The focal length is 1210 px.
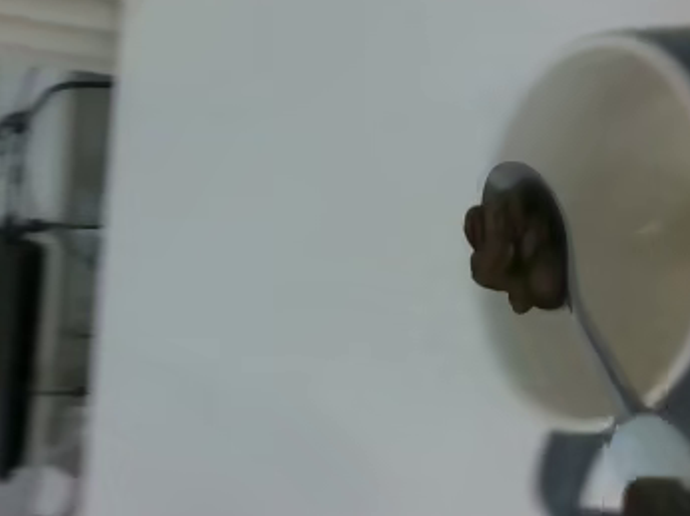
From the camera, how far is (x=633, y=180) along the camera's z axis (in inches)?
9.80

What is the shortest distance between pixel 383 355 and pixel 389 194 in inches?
2.51

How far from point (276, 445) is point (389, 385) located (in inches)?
4.25

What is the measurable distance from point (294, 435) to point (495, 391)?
15.6cm

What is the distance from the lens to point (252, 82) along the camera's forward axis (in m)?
0.604

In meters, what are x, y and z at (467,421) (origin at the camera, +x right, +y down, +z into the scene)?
(0.042, 0.057, 0.426)

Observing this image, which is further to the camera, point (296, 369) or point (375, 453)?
point (296, 369)

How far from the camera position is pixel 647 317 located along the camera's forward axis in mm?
245

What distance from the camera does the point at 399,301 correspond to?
1.544ft

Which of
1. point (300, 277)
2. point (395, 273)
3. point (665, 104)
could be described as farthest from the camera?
point (300, 277)

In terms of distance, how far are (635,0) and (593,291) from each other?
137mm

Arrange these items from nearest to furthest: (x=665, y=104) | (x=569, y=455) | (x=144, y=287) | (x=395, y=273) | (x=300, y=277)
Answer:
(x=665, y=104), (x=569, y=455), (x=395, y=273), (x=300, y=277), (x=144, y=287)

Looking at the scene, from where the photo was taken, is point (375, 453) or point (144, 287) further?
point (144, 287)

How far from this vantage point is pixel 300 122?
554 mm

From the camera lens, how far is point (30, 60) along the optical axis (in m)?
0.832

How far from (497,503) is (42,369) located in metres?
0.912

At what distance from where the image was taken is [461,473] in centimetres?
42.8

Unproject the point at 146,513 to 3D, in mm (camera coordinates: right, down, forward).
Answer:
(-117, 151, 716)

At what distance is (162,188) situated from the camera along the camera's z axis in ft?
2.347

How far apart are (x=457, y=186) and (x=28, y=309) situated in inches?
34.42

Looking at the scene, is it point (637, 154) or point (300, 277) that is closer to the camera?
point (637, 154)

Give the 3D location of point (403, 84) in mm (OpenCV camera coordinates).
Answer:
(23, -68, 474)

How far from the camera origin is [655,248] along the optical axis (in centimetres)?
25.0
